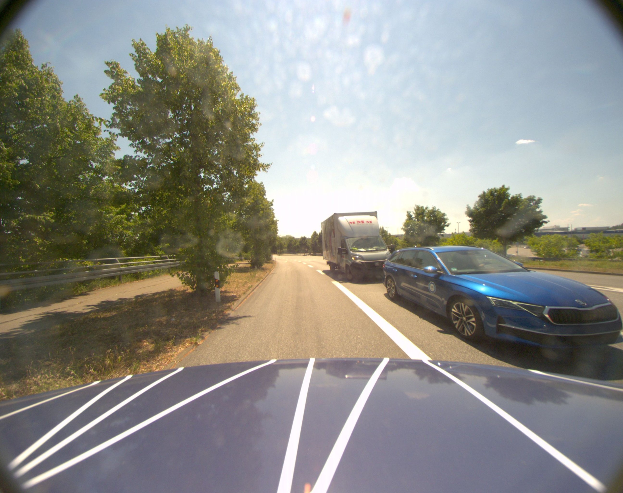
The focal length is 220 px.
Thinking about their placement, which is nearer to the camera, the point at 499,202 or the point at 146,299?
the point at 146,299

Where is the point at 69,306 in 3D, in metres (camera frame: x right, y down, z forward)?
(-7.19, 1.69, 6.46)

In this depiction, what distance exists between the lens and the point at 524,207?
79.2ft

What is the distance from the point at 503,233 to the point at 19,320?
37.9 meters

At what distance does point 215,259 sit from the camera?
689 centimetres

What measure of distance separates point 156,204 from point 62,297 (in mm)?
4651

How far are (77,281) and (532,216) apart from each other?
118 ft

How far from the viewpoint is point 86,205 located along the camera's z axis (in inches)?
285

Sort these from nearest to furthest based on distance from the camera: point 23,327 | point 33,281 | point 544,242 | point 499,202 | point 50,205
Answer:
1. point 23,327
2. point 33,281
3. point 50,205
4. point 499,202
5. point 544,242

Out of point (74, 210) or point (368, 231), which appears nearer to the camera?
point (74, 210)

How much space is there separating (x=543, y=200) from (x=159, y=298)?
117 feet

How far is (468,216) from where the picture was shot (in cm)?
2840

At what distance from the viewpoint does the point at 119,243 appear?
40.8ft

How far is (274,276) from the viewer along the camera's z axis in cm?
1362

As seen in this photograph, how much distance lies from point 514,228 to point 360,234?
25138 millimetres

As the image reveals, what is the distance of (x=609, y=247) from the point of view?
3031 cm

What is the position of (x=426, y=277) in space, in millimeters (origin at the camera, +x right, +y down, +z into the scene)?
(2081, 516, 3995)

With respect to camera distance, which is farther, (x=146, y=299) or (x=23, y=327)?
(x=146, y=299)

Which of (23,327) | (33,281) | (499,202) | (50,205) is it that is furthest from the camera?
(499,202)

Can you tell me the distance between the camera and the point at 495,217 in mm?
25897

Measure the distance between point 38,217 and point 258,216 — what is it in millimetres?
10734

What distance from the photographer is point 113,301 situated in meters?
7.02

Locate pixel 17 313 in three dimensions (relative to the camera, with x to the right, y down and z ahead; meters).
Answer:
(-7.77, 1.70, 5.76)
